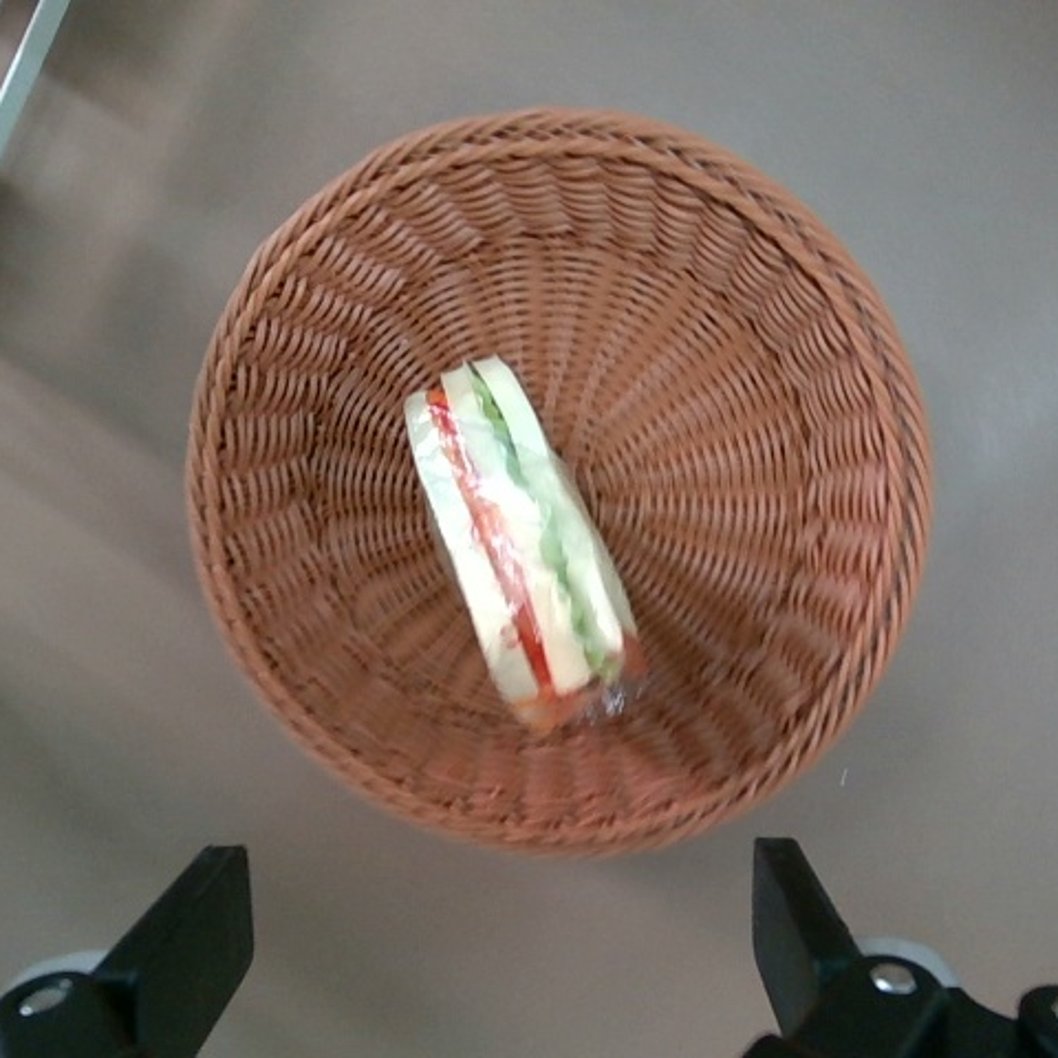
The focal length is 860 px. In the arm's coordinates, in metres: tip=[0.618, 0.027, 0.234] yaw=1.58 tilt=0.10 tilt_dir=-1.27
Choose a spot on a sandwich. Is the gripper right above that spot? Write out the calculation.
Sandwich: at (521, 552)
Spot straight below the gripper: (570, 586)
Gap right in the image ≈ -0.019 m
Gap up in the image ≈ 0.013 m
Image right, in the arm's axes = (cos(yaw), sin(yaw)) = (cos(1.58), sin(1.58)) = (-0.009, 1.000)
Image up, in the arm's axes = (-sin(yaw), cos(yaw)) = (-1.000, -0.009)
Move = gap right × image right + gap up × image up = -0.019 × (-0.009, 1.000) + 0.013 × (-1.000, -0.009) = (-0.013, -0.019) m
Goal = tip + move = (0.618, 0.027) + (-0.013, -0.019) = (0.605, 0.008) m
Length of the move = √((-0.013)² + (-0.019)²) = 0.023 m
Lined up (within 0.02 m)? 0.023 ≥ 0.02, so no
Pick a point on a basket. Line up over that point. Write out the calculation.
Basket: at (776, 441)
Spot straight below the gripper: (570, 586)
Gap right in the image ≈ 0.085 m
Gap up in the image ≈ 0.051 m
Image right, in the arm's axes = (cos(yaw), sin(yaw)) = (cos(1.58), sin(1.58)) = (-0.009, 1.000)
Image up, in the arm's axes = (-sin(yaw), cos(yaw)) = (-1.000, -0.009)
Move = gap right × image right + gap up × image up = 0.085 × (-0.009, 1.000) + 0.051 × (-1.000, -0.009) = (-0.052, 0.085) m
Goal = tip + move = (0.618, 0.027) + (-0.052, 0.085) = (0.566, 0.112) m
Length of the move = √((-0.052)² + 0.085²) = 0.100 m
Lined up to begin with (within 0.02 m)? 0.100 ≥ 0.02, so no
